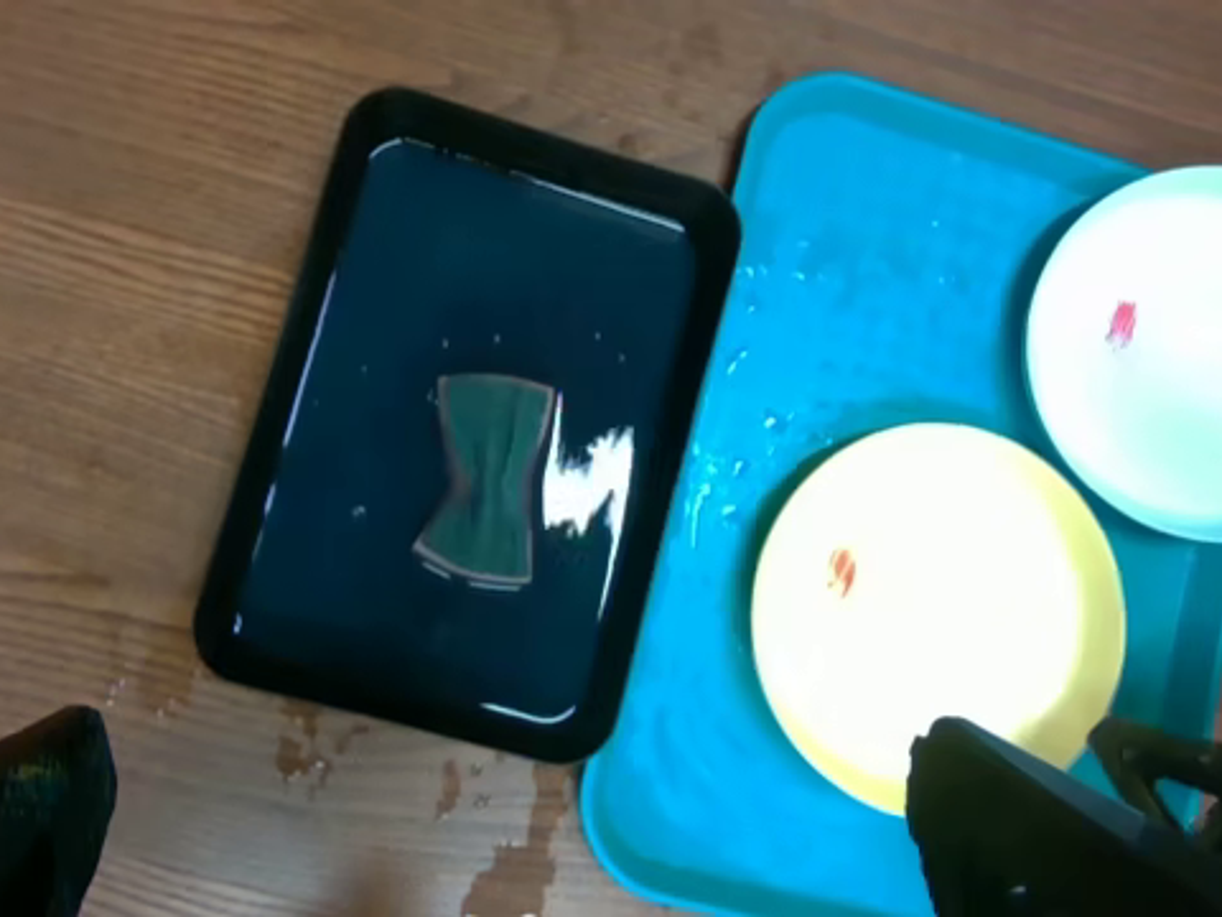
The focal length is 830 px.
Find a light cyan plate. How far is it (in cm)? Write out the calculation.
Position in the image: (1187, 345)
Opposite edges: (1176, 171), (1176, 533)
Apparent size = 533 - 171 = 362 px
Physical size ≈ 18.2 cm
Depth = focal length * physical size / apparent size = 830 * 18.2 / 362 = 41.7 cm
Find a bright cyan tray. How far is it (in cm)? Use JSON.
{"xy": [854, 304], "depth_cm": 41.8}
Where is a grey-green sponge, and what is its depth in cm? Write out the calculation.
Position in the image: (487, 480)
Opposite edges: (469, 581), (499, 374)
Apparent size = sqrt((499 - 469)^2 + (581 - 374)^2) = 209 px
Physical size ≈ 9.9 cm
Depth = focal length * physical size / apparent size = 830 * 9.9 / 209 = 39.3 cm
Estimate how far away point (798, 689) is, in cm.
39.4
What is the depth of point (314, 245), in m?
0.369
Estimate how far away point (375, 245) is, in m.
0.393
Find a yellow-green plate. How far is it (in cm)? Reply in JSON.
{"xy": [938, 607], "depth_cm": 40.9}
